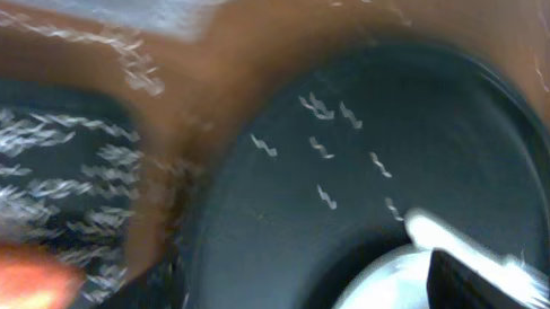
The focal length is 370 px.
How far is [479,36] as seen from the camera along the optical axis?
0.332 m

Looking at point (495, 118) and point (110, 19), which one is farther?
point (495, 118)

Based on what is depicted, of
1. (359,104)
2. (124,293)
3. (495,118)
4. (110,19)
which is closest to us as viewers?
(124,293)

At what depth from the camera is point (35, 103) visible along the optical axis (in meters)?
0.225

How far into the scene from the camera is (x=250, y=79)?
10.43 inches

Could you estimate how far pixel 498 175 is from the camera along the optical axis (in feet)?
1.066

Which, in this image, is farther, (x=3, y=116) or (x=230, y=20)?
(x=230, y=20)

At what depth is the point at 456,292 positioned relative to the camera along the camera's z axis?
0.074m

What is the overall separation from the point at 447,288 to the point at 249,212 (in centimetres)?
18.6

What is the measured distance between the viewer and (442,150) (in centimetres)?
30.7

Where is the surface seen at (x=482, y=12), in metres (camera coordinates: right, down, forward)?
(0.204, -0.139, 0.336)

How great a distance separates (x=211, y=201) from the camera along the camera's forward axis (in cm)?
24.4

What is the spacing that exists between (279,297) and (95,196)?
5.38 inches

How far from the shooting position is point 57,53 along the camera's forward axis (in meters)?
0.231

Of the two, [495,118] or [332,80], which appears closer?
[332,80]

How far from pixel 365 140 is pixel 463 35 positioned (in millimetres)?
153

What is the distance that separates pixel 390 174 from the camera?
0.291m

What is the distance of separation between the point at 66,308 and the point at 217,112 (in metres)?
0.146

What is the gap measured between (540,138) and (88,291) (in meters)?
0.387

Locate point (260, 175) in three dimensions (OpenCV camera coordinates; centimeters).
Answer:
(-1.0, 1.4, 26.0)

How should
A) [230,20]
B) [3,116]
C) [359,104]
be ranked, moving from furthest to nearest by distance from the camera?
[359,104]
[230,20]
[3,116]

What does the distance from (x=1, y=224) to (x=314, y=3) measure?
0.249m

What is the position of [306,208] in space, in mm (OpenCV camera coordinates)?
(24, 39, 269)
